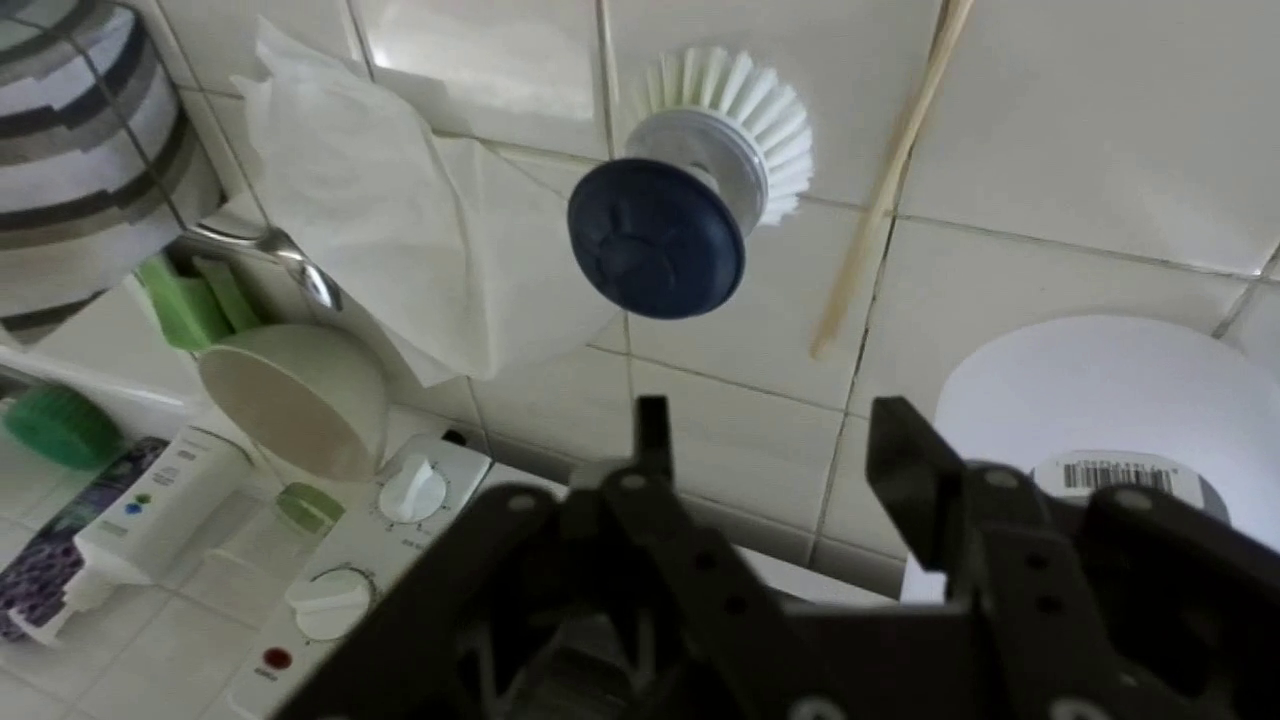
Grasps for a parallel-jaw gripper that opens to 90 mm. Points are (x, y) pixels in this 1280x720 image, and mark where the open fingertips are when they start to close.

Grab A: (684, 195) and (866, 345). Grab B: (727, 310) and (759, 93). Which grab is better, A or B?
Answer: B

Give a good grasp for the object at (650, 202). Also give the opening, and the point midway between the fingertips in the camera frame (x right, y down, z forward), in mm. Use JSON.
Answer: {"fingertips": [[578, 130], [780, 271]], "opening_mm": 82, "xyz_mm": [13, -53, 244]}

